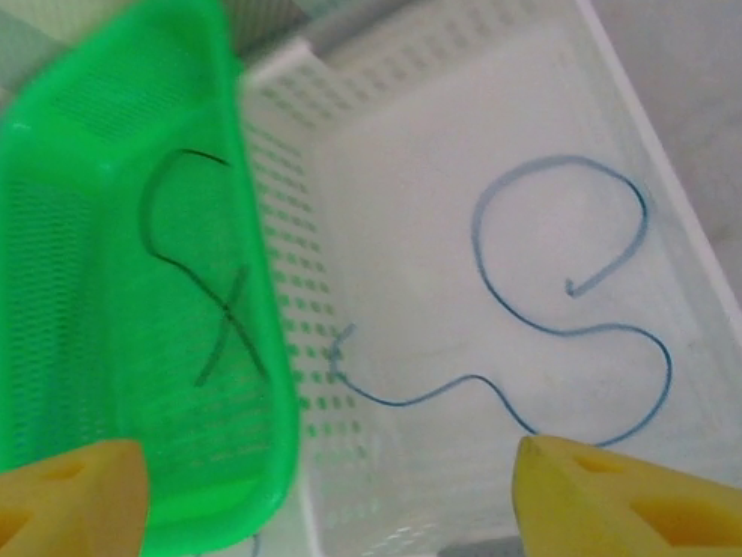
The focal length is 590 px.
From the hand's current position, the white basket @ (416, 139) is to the right.
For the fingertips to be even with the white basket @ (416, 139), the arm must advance 12.7 inches.
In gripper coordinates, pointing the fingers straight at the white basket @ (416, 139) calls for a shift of 2.5 inches right and 1.5 inches down.
